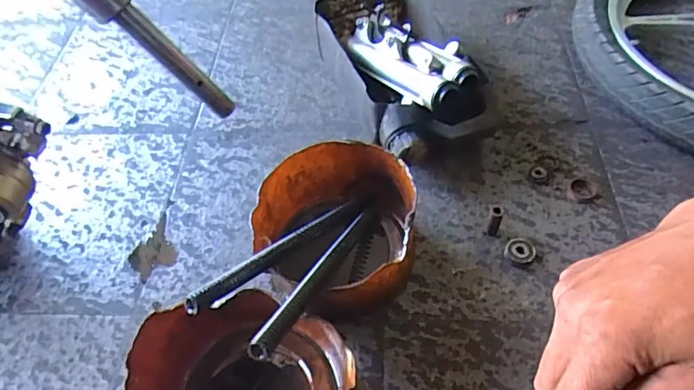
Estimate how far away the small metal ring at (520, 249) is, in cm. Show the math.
Edges: (503, 251), (536, 251)
Physical size ≈ 4.0 cm
Apparent size = 536 - 503 = 33 px
Focal length ≈ 510 px
Depth = focal length * physical size / apparent size = 510 * 4.0 / 33 = 61.8 cm
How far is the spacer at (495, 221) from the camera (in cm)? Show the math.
Edges: (498, 206), (492, 236)
Physical size ≈ 3.8 cm
Apparent size = sqrt((498 - 492)^2 + (236 - 206)^2) = 31 px
Depth = focal length * physical size / apparent size = 510 * 3.8 / 31 = 62.5 cm
